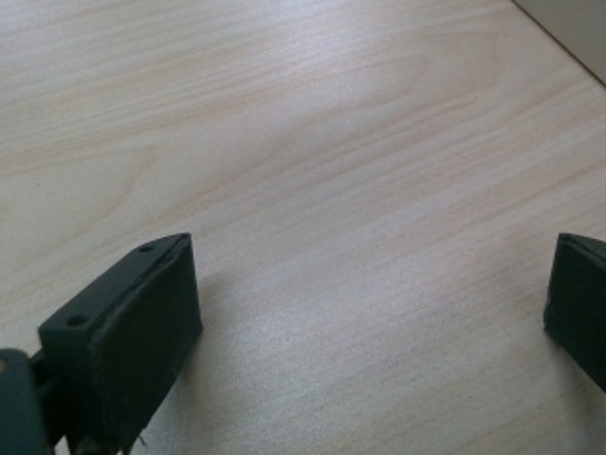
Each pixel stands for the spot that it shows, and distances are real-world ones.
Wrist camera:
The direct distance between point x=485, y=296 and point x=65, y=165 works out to 4.9in.
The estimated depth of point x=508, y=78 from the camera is 5.3in.
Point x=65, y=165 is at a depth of 5.0in.
